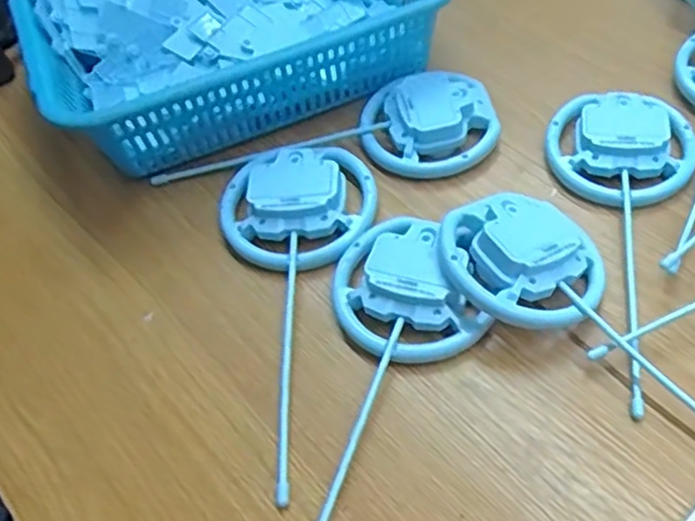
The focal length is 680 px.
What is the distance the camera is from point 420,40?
52.1 centimetres

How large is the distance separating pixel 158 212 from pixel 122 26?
14.8 centimetres

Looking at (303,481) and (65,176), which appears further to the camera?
(65,176)

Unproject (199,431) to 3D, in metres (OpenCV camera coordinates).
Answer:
(-0.082, 0.097, 0.400)

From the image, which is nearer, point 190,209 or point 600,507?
point 600,507

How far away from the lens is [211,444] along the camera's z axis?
0.393 m

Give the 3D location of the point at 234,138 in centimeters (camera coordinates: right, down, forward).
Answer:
(-8.2, -9.1, 52.9)

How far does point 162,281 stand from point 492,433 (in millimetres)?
244

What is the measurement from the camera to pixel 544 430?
36.2 centimetres

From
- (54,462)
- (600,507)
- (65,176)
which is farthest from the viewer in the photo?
(65,176)

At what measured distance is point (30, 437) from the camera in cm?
42.6

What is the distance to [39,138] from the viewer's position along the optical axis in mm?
560

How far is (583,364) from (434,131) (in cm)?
19.8

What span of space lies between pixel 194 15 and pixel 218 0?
30mm

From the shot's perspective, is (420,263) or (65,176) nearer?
(420,263)

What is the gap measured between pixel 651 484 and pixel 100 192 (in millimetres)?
419

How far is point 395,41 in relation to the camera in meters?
0.506

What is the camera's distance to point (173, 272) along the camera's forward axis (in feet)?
1.570

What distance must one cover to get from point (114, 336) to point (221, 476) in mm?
127

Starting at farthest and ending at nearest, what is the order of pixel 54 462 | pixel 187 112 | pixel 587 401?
pixel 187 112 → pixel 54 462 → pixel 587 401

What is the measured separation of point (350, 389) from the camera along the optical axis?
40.3 centimetres

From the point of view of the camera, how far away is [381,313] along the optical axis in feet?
1.326

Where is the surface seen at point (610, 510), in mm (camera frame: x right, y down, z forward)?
(135, 129, 330)
